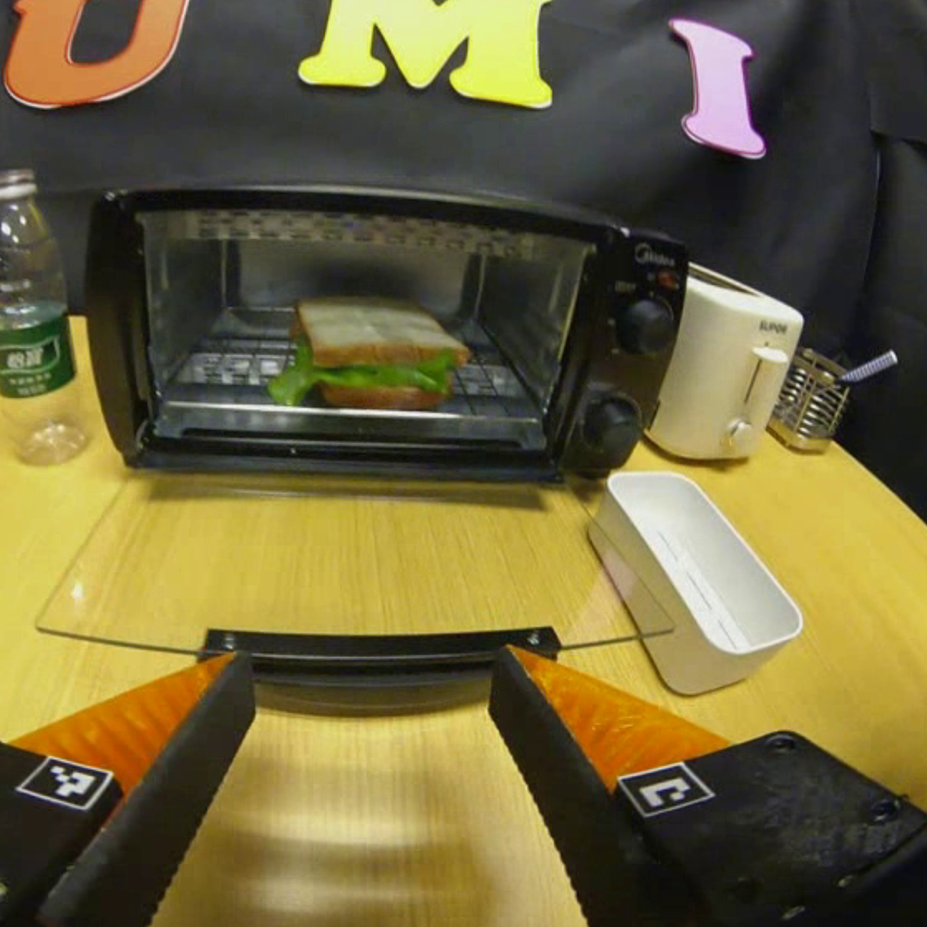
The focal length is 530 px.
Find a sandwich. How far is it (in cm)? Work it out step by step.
Location: (373, 357)
Endpoints: (295, 350), (469, 356)
Apparent span = √((469 - 295)² + (356 - 350)²) = 174 px
Physical span ≈ 10.7 cm
Distance from the camera = focal length · physical span / apparent span = 530 · 10.7 / 174 = 32.6 cm
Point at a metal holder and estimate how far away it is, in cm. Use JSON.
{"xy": [816, 395], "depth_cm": 40.5}
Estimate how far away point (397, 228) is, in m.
0.24
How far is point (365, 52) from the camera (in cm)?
53.5
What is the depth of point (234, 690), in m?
0.13
